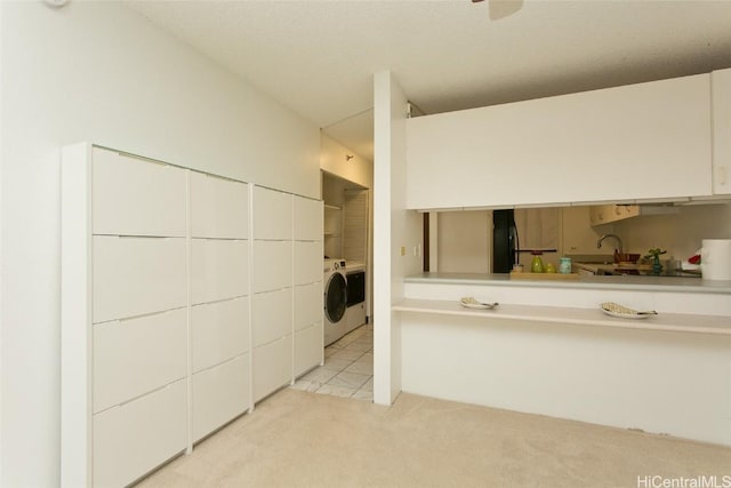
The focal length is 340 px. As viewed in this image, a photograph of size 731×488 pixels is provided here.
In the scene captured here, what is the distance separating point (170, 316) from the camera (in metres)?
1.86

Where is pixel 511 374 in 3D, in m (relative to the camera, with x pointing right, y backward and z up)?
(1.09, -2.51, -0.98)

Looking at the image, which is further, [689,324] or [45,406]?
[689,324]

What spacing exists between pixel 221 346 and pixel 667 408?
2.91m

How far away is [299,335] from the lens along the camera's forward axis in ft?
10.1

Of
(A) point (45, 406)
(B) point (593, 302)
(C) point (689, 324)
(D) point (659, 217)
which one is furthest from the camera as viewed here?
(D) point (659, 217)

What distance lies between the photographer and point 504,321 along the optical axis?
2.54m

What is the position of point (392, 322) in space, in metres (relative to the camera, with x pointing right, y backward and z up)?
(0.21, -2.59, -0.61)

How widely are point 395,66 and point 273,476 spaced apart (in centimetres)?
273

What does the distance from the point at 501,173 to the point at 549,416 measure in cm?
181

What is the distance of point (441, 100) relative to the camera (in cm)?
309

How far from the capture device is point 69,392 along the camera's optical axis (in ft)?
4.97

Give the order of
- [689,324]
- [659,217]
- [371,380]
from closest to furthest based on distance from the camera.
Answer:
[689,324], [371,380], [659,217]

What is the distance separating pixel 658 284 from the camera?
87.0 inches

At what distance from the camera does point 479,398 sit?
260 cm

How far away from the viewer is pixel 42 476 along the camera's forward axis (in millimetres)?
1505

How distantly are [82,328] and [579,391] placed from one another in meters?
2.94

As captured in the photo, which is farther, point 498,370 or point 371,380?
point 371,380

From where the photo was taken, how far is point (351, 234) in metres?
5.36

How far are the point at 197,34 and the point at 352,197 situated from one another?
3.45 m

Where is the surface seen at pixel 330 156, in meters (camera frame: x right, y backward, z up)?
(-0.43, -4.10, 1.08)

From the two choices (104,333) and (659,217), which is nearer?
(104,333)

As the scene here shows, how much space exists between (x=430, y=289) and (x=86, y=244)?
225 centimetres
